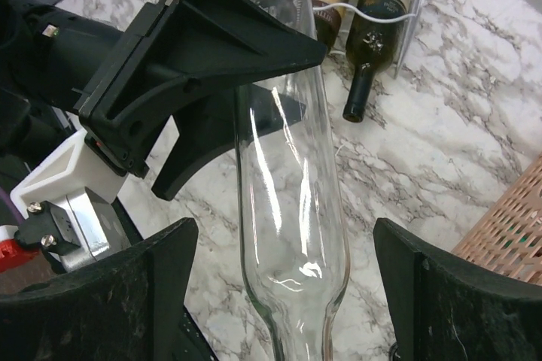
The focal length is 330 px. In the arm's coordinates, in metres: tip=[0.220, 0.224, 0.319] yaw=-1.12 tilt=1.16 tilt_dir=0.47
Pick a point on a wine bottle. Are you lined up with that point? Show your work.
Wine bottle: pixel (373, 37)
Going straight down, the gripper lands at: (289, 228)
Error right in the picture ≈ 0.096 m
Error up in the picture ≈ 0.291 m
Picture right, in the arm's axes = (cos(yaw), sin(yaw)) = (cos(-1.12), sin(-1.12)) = (0.436, -0.900)
Picture up, in the arm's axes = (-sin(yaw), cos(yaw)) = (0.900, 0.436)
Move = error right * picture right + error up * picture up = 0.096 * (0.436, -0.900) + 0.291 * (0.900, 0.436) = (0.304, 0.040) m
Goal = tip + move = (0.220, 0.224) + (0.304, 0.040) = (0.524, 0.264) m
Distance to move = sqrt(0.304^2 + 0.040^2) = 0.307 m
Lined up (within 0.02 m)? 0.307 >= 0.02, so no
